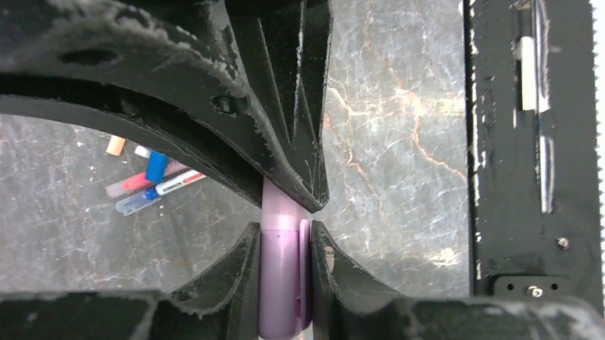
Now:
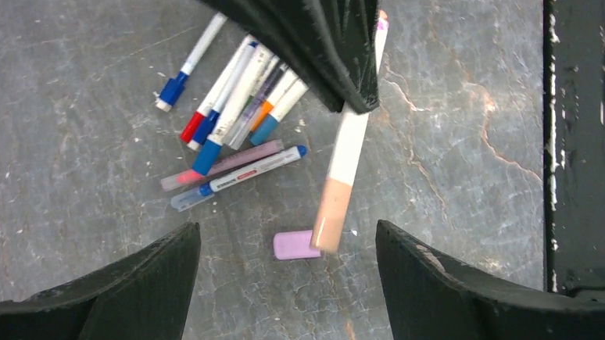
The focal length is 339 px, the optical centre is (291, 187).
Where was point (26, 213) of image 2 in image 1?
out of view
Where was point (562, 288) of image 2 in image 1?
[485, 275]
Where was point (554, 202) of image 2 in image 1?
[477, 197]
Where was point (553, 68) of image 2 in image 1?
[473, 77]
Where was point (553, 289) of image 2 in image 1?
[477, 277]
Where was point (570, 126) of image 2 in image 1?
[489, 129]
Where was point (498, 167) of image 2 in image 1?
[428, 167]
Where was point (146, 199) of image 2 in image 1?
[90, 204]
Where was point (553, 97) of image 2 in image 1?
[474, 103]
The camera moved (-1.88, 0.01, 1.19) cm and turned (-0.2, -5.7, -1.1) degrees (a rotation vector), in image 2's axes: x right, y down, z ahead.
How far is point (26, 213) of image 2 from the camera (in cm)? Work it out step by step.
Match in image 1: out of view, so can't triangulate
Depth by eye ≈ 34.0 cm
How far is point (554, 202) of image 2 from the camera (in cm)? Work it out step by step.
Match in image 1: (477, 197)
Lens distortion: small
Corrected for the turn = (477, 197) rotated by (0.2, 5.7, 1.1) degrees = (523, 201)
Disparity in x = 523 - 554 = -31 px
Pixels from centre = 523 - 291 = 232 px
Depth = (focal length · move right - pixels from centre · move ahead) / disparity = (339 · (-1.88) - 232 · 1.19) / (-31) = (-637.32 - 276.08) / (-31) = -913.4 / (-31) = 29.5 cm
